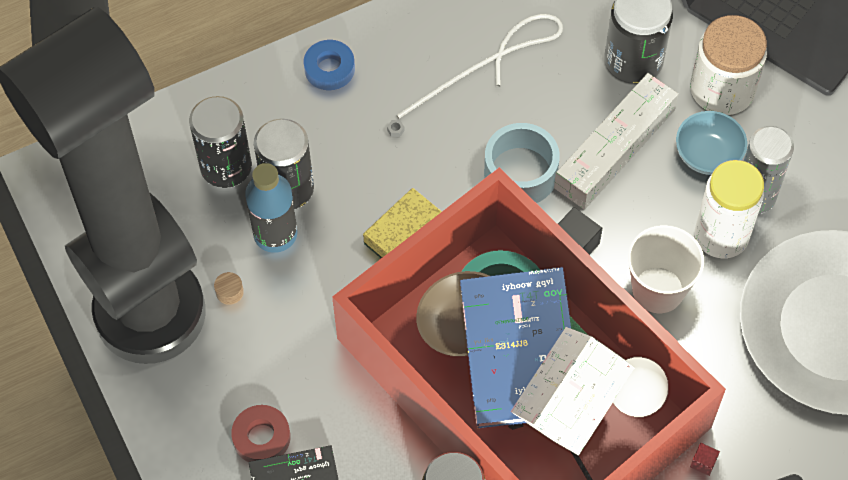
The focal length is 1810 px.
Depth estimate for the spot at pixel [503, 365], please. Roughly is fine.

Its depth is about 2.1 m.

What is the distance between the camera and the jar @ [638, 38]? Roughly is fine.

About 2.3 m.

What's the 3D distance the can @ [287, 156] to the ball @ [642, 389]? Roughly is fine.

Around 0.5 m, point to point.

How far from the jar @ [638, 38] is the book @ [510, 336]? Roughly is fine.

Approximately 0.4 m.

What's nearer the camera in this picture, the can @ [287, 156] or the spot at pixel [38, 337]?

The nearer one is the can @ [287, 156].

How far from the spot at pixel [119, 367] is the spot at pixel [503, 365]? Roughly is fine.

roughly 0.5 m

